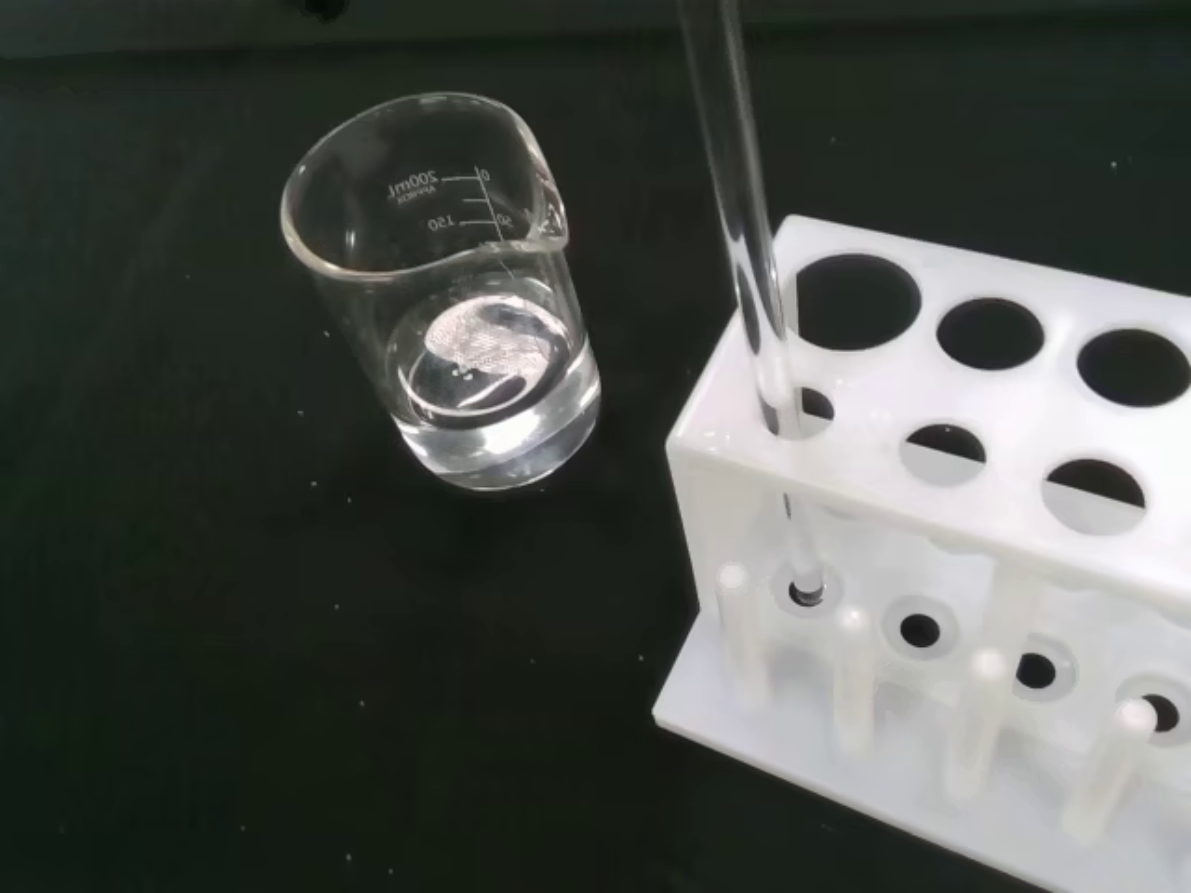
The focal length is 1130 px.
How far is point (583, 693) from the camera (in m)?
0.306
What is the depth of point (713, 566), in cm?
27.5
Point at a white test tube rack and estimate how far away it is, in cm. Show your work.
Location: (886, 696)
Edge pixels: (921, 837), (946, 247)
Span in pixels = √((946 − 921)² + (837 − 247)²) = 591 px
Physical span ≈ 13.6 cm
Distance = focal length × physical span / span in pixels = 1130 × 13.6 / 591 = 26.0 cm
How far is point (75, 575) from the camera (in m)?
0.357
